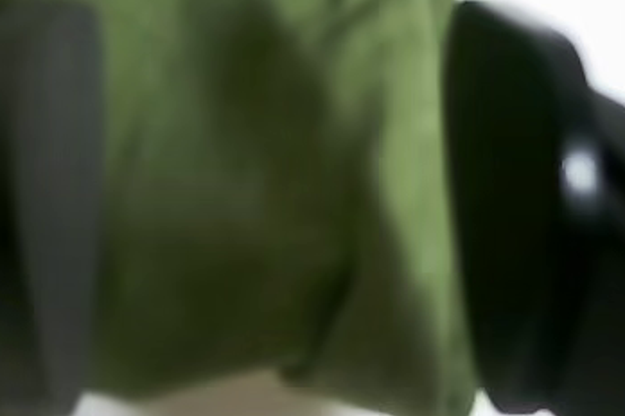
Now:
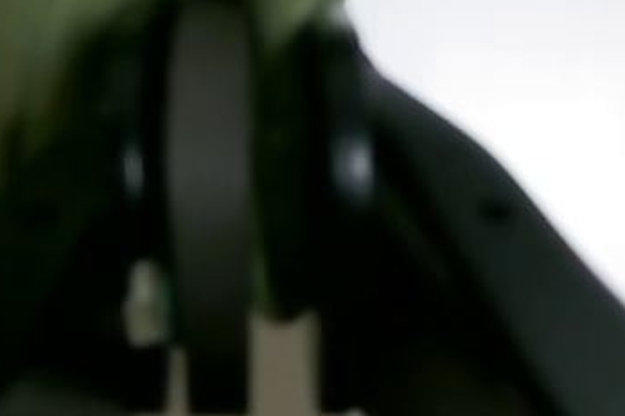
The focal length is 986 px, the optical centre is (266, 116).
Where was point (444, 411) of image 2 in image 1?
on the gripper
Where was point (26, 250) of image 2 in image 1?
on the gripper
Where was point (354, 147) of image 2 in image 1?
on the gripper
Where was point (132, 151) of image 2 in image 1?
on the gripper
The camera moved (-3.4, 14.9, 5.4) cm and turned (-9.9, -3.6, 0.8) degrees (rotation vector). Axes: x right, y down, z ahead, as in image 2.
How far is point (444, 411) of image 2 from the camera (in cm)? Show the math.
Same point in image 1: it moves with the camera, so can't triangulate
Estimated depth: about 7.8 cm
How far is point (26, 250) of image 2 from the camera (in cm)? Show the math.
Same point in image 1: it moves with the camera, so can't triangulate
Estimated depth: about 8.0 cm
